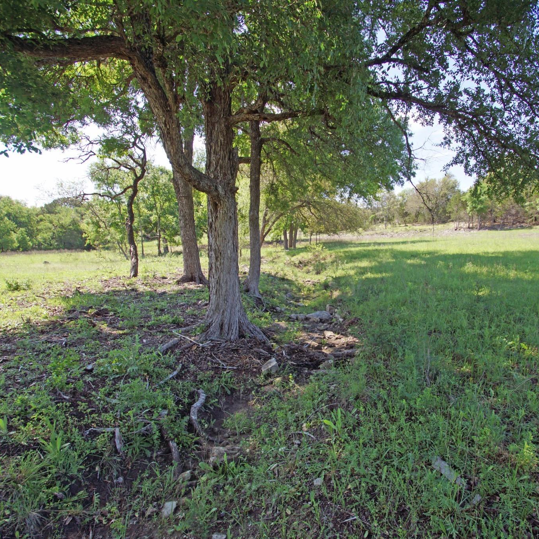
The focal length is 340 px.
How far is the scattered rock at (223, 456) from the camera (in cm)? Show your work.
Opposite edges: (208, 459), (242, 450)
Physical size ≈ 26.5 cm
Size in the image = √((242 − 208)² + (459 − 450)²) = 35 px
Depth = focal length × physical size / size in the image = 340 × 26.5 / 35 = 257.4 cm
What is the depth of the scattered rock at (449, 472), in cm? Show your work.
Opposite edges: (433, 459), (465, 488)
Physical size ≈ 28.7 cm
Size in the image = √((465 − 433)² + (488 − 459)²) = 43 px
Depth = focal length × physical size / size in the image = 340 × 28.7 / 43 = 226.9 cm
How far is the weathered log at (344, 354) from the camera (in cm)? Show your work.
Opposite edges: (329, 355), (357, 352)
Physical size ≈ 38.6 cm
Size in the image = √((357 − 329)² + (355 − 352)²) = 28 px
Depth = focal length × physical size / size in the image = 340 × 38.6 / 28 = 468.7 cm
